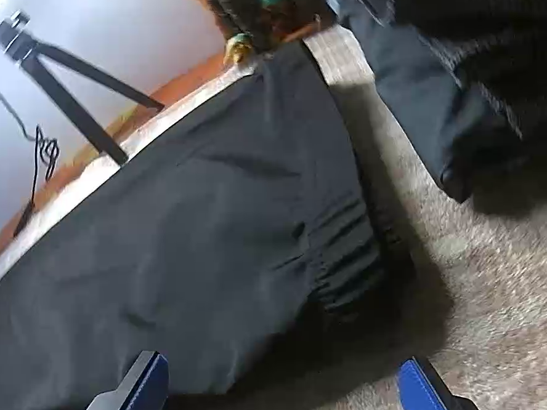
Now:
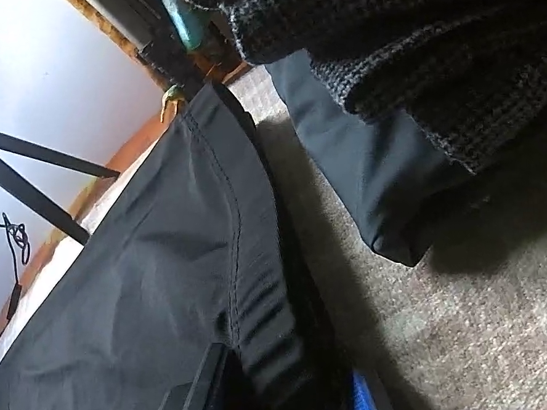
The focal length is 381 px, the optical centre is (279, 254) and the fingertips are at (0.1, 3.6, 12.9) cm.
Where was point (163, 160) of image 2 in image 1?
[239, 90]
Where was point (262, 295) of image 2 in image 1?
[338, 214]
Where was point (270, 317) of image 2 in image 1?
[348, 231]
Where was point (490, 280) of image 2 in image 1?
[516, 222]
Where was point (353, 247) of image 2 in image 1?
[409, 185]
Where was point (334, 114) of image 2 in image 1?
[420, 77]
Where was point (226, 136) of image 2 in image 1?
[307, 87]
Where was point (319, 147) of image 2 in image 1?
[398, 101]
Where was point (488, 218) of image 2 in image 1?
[516, 179]
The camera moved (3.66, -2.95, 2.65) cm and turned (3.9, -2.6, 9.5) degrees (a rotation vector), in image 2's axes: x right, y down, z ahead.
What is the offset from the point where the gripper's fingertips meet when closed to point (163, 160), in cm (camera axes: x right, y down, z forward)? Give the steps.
Match in image 1: (239, 90)
Lens distortion: large, but it has little effect on this depth
Without the rotation = (239, 90) rotated by (-3.9, 2.6, -9.5) degrees = (234, 128)
Parallax in x = 234 − 163 = 71 px
Pixels from centre = 234 − 279 = -45 px
Depth = (focal length × move right − pixels from centre × move ahead) ÷ parallax = (381 × 3.66 − (-45) × 2.65) ÷ 71 = (1394.46 − (-119.25)) ÷ 71 = 1513.71 ÷ 71 = 21.3 cm
Right of the camera ≈ -6.8 cm
Down from the camera ≈ -5.6 cm
From the fingertips = (right, down, depth) − fingertips = (-6.8, -5.6, 21.3) − (0.1, 3.6, 12.9) = (-6.9, -9.2, 8.4) cm
Would closing now pinch that exact spot? no
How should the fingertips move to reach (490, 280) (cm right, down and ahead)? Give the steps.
Match in image 1: (516, 222)
Lens distortion: too large to triangulate
Depth by eye ≈ 11.0 cm
Right of the camera ≈ 6.8 cm
Down from the camera ≈ 0.8 cm
From the fingertips = (right, down, depth) − fingertips = (6.8, 0.8, 11.0) − (0.1, 3.6, 12.9) = (6.7, -2.8, -1.9) cm
Would closing now pinch that exact spot? no
